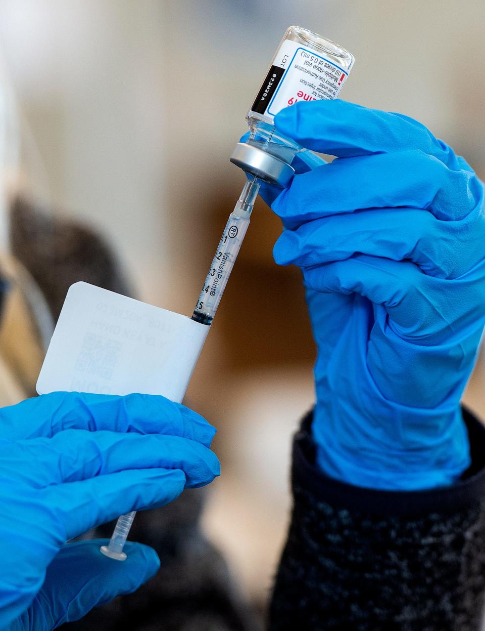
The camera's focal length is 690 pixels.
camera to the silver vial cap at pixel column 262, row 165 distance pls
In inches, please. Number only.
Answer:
8.1
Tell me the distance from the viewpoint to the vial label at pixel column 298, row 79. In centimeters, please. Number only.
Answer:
20.1
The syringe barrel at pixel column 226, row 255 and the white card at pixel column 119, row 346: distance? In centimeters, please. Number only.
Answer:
4.6
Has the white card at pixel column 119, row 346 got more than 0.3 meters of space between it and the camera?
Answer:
no
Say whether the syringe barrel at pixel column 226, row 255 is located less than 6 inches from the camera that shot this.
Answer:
no
